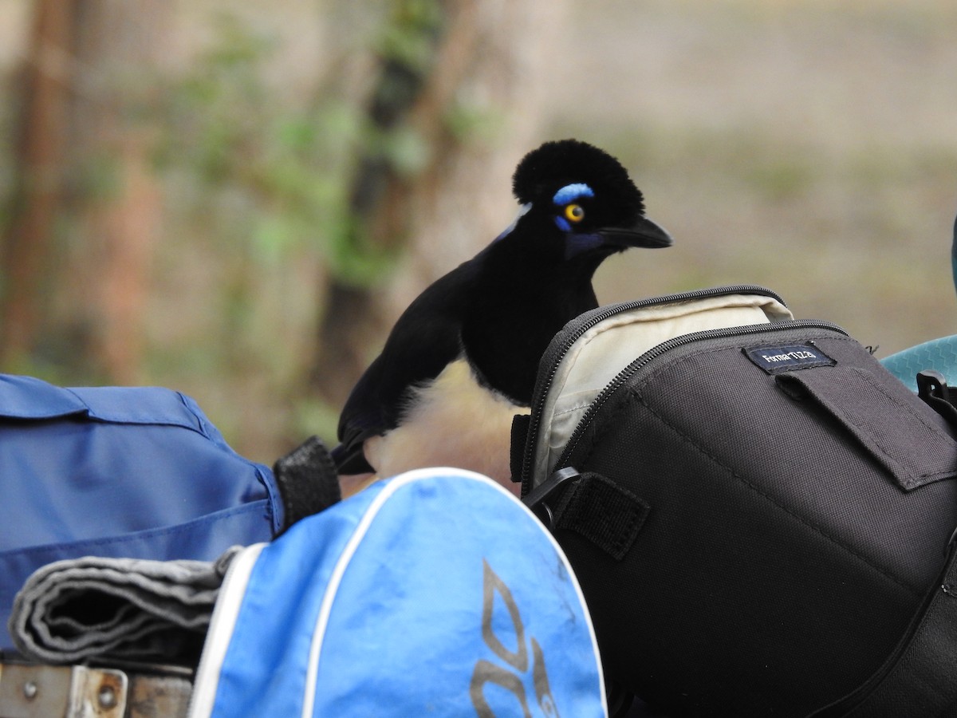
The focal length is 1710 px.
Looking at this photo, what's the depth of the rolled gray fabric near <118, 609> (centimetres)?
That's 70.3 cm.

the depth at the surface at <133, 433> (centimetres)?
About 83.2 cm.

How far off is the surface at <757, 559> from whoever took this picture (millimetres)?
782 mm from the camera.

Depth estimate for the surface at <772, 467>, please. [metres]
Roughly 0.784 m.

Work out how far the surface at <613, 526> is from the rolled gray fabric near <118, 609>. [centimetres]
About 23.4 cm.

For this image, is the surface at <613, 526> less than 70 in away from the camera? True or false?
true

